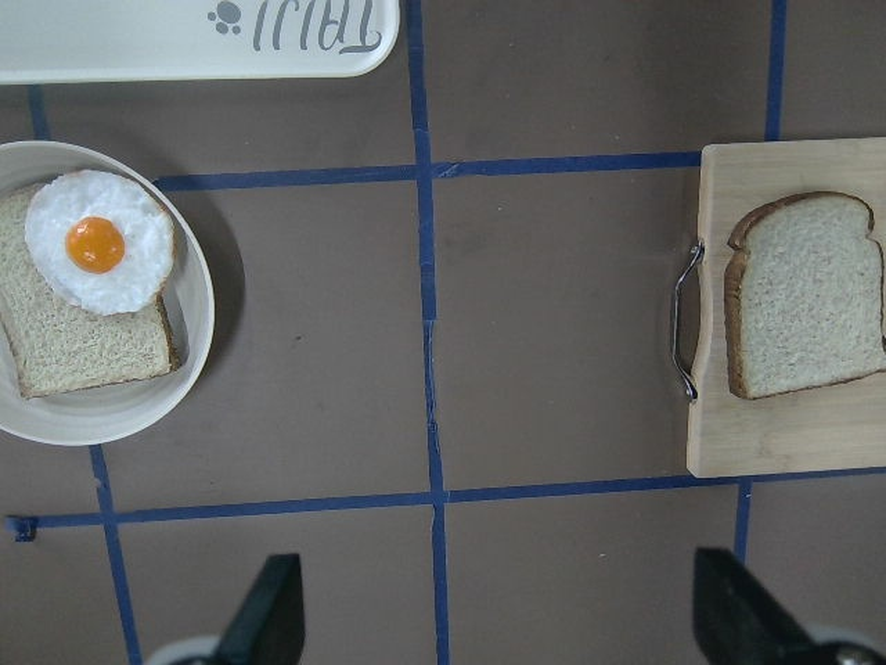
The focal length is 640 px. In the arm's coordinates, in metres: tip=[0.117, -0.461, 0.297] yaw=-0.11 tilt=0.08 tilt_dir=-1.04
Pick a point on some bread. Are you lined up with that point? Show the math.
Bread: at (805, 270)
Where the gripper would land: (443, 341)
Error right in the picture ≈ 0.245 m
Error up in the picture ≈ 0.045 m
Picture right, in the arm's axes = (cos(yaw), sin(yaw)) = (cos(-0.11), sin(-0.11)) = (0.994, -0.110)
Picture up, in the arm's axes = (-sin(yaw), cos(yaw)) = (0.110, 0.994)
Move = error right · picture right + error up · picture up = 0.245 · (0.994, -0.110) + 0.045 · (0.110, 0.994) = (0.248, 0.018) m
Goal = tip + move = (0.117, -0.461) + (0.248, 0.018) = (0.365, -0.443) m
Distance to move = √(0.248² + 0.018²) = 0.249 m
Lined up (within 0.02 m)? 0.249 ≥ 0.02, so no
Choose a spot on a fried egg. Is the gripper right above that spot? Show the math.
Fried egg: at (97, 232)
Where the gripper would land: (443, 341)
Error right in the picture ≈ -0.214 m
Error up in the picture ≈ 0.083 m
Picture right, in the arm's axes = (cos(yaw), sin(yaw)) = (cos(-0.11), sin(-0.11)) = (0.994, -0.110)
Picture up, in the arm's axes = (-sin(yaw), cos(yaw)) = (0.110, 0.994)
Move = error right · picture right + error up · picture up = -0.214 · (0.994, -0.110) + 0.083 · (0.110, 0.994) = (-0.204, 0.106) m
Goal = tip + move = (0.117, -0.461) + (-0.204, 0.106) = (-0.087, -0.355) m
Distance to move = √((-0.204)² + 0.106²) = 0.230 m
Lined up (within 0.02 m)? 0.230 ≥ 0.02, so no
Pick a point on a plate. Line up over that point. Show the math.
Plate: at (103, 414)
Where the gripper would land: (443, 341)
Error right in the picture ≈ -0.236 m
Error up in the picture ≈ -0.041 m
Picture right, in the arm's axes = (cos(yaw), sin(yaw)) = (cos(-0.11), sin(-0.11)) = (0.994, -0.110)
Picture up, in the arm's axes = (-sin(yaw), cos(yaw)) = (0.110, 0.994)
Move = error right · picture right + error up · picture up = -0.236 · (0.994, -0.110) + (-0.041) · (0.110, 0.994) = (-0.239, -0.015) m
Goal = tip + move = (0.117, -0.461) + (-0.239, -0.015) = (-0.122, -0.476) m
Distance to move = √((-0.239)² + (-0.015)²) = 0.239 m
Lined up before the move (within 0.02 m)? 0.239 ≥ 0.02, so no
